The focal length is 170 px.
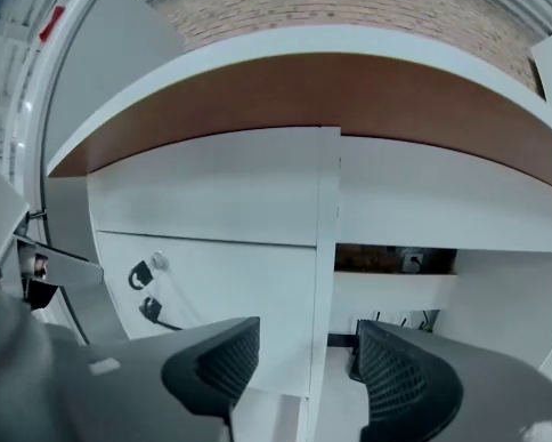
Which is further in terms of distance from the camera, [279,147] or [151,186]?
[151,186]

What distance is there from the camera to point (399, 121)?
0.072 meters

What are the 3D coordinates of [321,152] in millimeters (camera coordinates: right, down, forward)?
(27, -42, 100)

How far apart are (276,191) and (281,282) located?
65 mm

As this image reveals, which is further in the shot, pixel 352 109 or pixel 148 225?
pixel 148 225

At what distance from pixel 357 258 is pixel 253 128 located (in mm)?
653

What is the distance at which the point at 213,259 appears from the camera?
0.135 meters

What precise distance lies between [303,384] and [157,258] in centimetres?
19.5

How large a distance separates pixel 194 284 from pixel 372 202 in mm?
162

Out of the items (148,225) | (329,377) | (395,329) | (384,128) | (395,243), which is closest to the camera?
(395,329)

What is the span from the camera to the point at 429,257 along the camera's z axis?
0.534m

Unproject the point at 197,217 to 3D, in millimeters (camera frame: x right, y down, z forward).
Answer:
(-61, -3, 132)

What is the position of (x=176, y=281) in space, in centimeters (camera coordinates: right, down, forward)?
(-9.8, 5.6, 15.3)

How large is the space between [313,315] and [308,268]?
41 mm

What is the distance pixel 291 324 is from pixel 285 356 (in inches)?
1.71

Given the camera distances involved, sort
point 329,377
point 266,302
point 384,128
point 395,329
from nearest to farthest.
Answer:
point 395,329, point 384,128, point 266,302, point 329,377

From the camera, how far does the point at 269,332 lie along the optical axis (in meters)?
0.134

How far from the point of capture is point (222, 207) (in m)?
0.124

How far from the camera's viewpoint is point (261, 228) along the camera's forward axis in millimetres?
119

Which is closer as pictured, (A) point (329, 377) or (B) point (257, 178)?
(B) point (257, 178)

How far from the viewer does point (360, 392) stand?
402mm

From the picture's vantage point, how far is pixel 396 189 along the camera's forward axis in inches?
3.98

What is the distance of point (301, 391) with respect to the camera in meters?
0.140
